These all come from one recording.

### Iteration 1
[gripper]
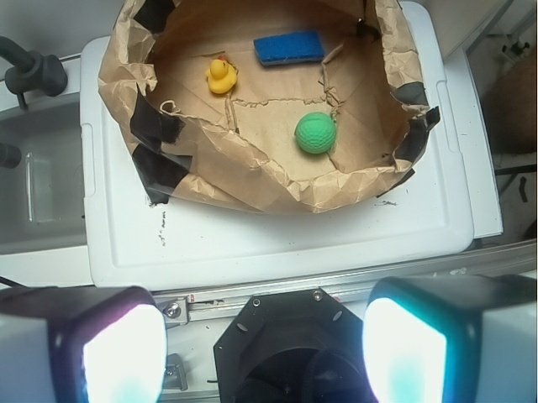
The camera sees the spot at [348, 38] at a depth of 293 millimeters.
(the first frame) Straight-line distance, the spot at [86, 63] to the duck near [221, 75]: 172 millimeters.
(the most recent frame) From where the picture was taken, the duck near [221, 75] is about 284 millimeters away.

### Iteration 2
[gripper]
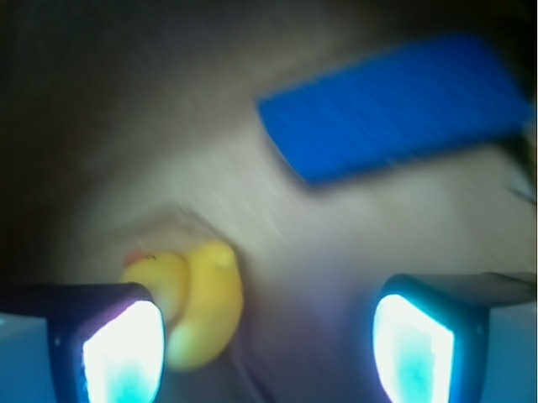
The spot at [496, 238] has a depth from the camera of 84 millimeters.
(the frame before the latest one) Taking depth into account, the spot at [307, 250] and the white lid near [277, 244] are 32 millimeters apart.
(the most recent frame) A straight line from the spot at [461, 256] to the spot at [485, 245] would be 9 millimeters long.
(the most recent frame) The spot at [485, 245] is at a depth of 85 millimeters.
